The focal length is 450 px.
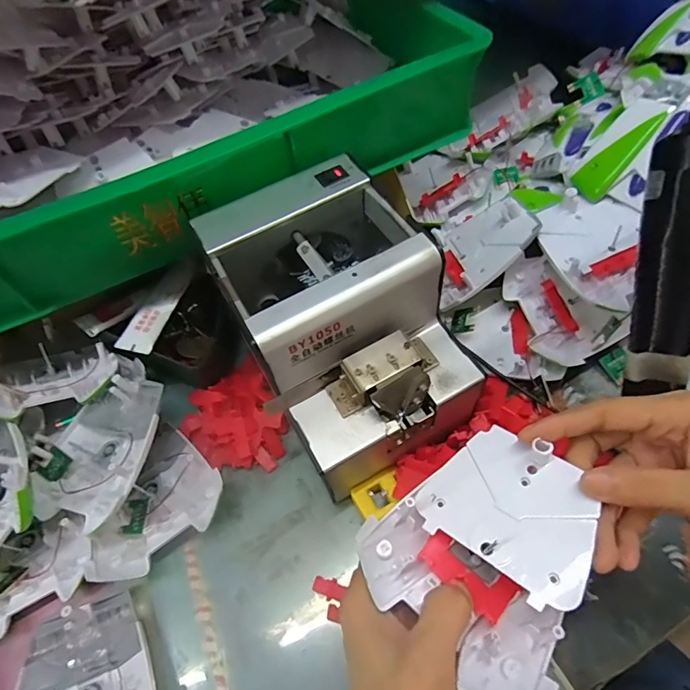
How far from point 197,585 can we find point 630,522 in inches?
10.71

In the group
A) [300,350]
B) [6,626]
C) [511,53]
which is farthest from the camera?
[511,53]

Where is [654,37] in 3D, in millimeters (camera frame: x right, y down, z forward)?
(334, -332, 490)

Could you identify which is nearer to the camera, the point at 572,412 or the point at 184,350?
the point at 572,412

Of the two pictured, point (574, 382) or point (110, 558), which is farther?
point (574, 382)

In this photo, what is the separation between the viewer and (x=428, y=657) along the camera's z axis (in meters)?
0.190

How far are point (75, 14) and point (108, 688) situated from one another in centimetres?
48.2

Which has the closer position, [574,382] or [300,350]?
[300,350]

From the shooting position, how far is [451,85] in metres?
0.357

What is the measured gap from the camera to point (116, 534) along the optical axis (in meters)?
0.326

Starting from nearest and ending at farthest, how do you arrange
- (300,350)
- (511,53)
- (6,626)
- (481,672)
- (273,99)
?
1. (481,672)
2. (300,350)
3. (6,626)
4. (273,99)
5. (511,53)

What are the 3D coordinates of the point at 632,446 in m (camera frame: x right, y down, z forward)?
(0.151, 0.053, 0.238)

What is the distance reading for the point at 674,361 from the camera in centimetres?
27.7

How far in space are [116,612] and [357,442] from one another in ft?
0.659

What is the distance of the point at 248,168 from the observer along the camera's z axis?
325mm

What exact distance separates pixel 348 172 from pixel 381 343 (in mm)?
123

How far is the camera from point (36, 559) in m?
0.327

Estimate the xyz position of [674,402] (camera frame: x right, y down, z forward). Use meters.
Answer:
(0.157, 0.027, 0.217)

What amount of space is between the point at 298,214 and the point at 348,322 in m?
0.088

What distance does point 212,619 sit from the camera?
30.5 cm

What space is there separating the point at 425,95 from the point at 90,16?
10.68 inches

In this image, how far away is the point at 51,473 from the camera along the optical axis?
33.3cm

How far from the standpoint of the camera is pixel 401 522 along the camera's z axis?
0.239 meters
